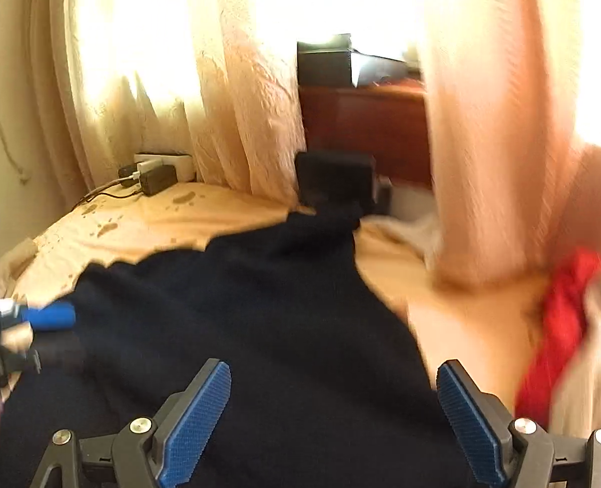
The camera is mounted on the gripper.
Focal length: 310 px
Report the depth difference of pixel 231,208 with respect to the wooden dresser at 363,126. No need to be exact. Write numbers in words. One hundred seventeen millimetres.
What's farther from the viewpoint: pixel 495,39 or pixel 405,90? Pixel 405,90.
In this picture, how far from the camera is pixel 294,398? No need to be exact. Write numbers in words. One hundred eighty millimetres.
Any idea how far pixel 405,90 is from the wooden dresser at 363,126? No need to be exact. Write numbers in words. Sixty-five millimetres.
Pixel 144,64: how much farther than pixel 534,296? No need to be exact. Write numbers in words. Two hundred thirty-four millimetres.
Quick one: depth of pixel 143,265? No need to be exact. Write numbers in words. Three hundred twenty millimetres.
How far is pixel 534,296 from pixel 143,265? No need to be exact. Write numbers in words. Four hundred fourteen millimetres.
